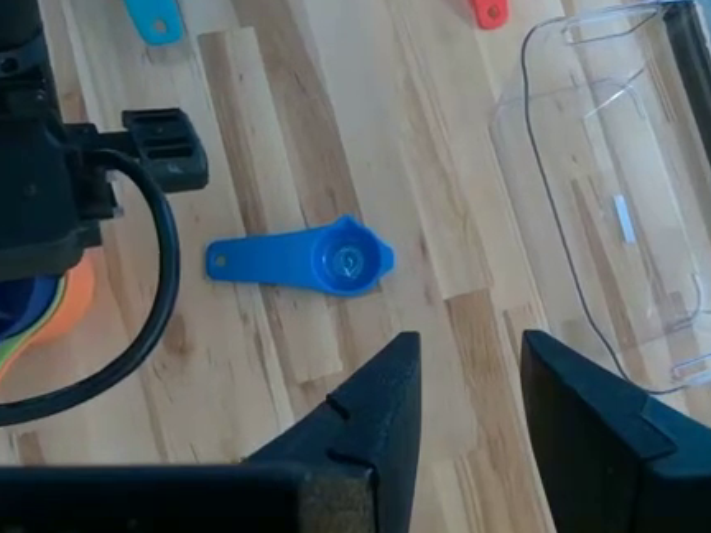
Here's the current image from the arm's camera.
Operator: Is it the case that point (445, 453) is closer to the camera than point (381, 405)? Format: JSON
Robot: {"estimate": false}
Operator: Please tell me the depth of point (425, 96) as seen from the camera. Report lengths in centimeters. Format: JSON
Robot: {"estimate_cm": 43.6}
Operator: Judge whether point (652, 193) lies more than 33 centimetres away from the camera. Format: JSON
Robot: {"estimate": true}
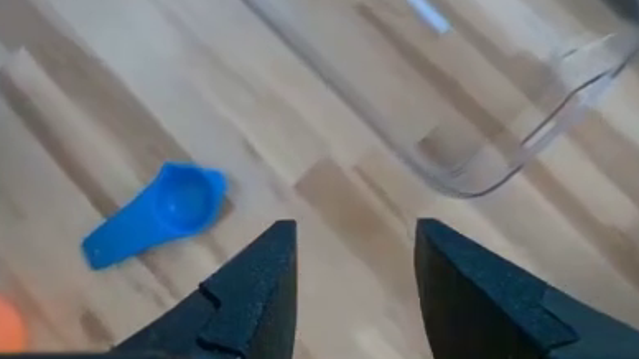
Operator: Is it the case that point (279, 305) is closer to the camera than point (23, 116)? Format: JSON
Robot: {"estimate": true}
Operator: Please tell me the depth of point (415, 312) as seen from the camera. Report lengths in centimeters. Format: JSON
Robot: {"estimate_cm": 41.6}
Operator: Judge whether point (265, 27) lies more than 100 centimetres away from the camera. Format: JSON
Robot: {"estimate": false}
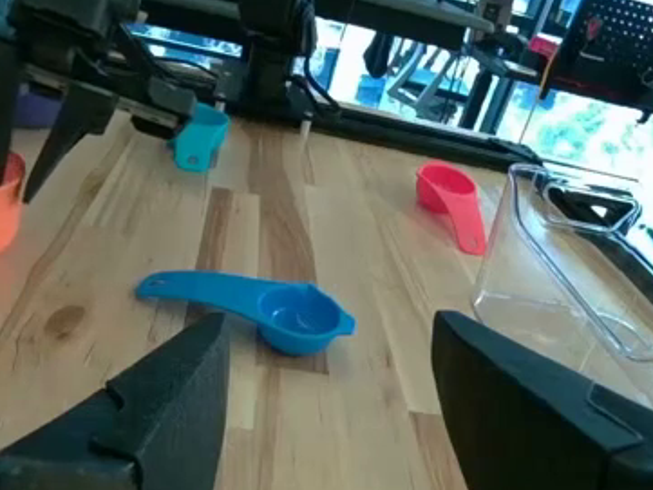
Operator: Is it the case that point (597, 433) is closer to the camera than point (424, 413)? Format: JSON
Robot: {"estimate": true}
Operator: Please tell me the depth of point (425, 65) as seen from the camera. Report lengths in centimeters. Format: JSON
Robot: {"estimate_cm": 341.9}
Operator: Judge whether point (355, 243) lies more than 100 centimetres away from the camera. Format: JSON
Robot: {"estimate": false}
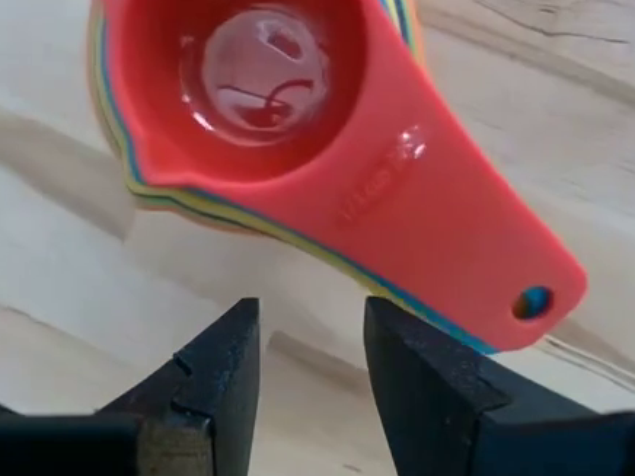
Operator: Is it the case that point (10, 150) is closer to the camera than point (420, 150)? Format: JSON
Robot: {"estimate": false}
Operator: Please tell me the depth of point (618, 149) as seen from the camera. Report lengths in centimeters. Format: JSON
Robot: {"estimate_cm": 16.9}
Operator: Judge whether point (121, 131) lies more than 20 centimetres away from the camera. Format: JSON
Robot: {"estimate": false}
